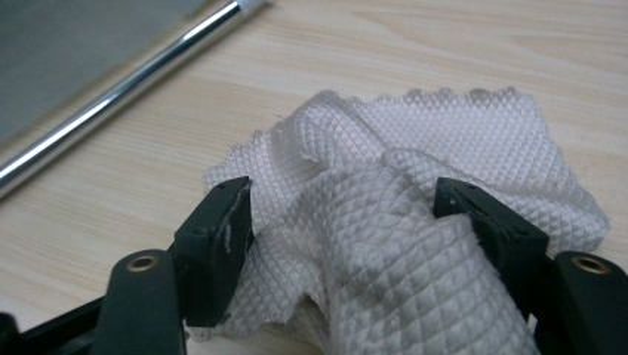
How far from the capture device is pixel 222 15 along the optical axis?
0.183 metres

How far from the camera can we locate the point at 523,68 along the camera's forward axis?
159 mm

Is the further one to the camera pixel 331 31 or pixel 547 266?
pixel 331 31

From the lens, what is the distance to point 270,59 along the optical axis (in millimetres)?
177

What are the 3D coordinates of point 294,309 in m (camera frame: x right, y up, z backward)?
(-0.005, -0.035, -0.084)

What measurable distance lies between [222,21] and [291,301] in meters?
0.164

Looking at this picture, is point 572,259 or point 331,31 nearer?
point 572,259

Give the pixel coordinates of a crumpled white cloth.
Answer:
(415,184)

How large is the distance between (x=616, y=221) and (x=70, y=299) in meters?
0.209

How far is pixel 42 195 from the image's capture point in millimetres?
145

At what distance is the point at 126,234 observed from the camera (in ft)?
0.435

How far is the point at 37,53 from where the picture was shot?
0.630ft

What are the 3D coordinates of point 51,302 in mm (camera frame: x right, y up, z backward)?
(-100, -48, -122)

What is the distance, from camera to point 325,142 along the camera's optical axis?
0.105 m

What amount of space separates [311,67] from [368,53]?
31mm

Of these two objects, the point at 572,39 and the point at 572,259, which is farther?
the point at 572,39

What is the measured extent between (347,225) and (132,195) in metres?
0.110

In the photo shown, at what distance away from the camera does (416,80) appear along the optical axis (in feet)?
0.528
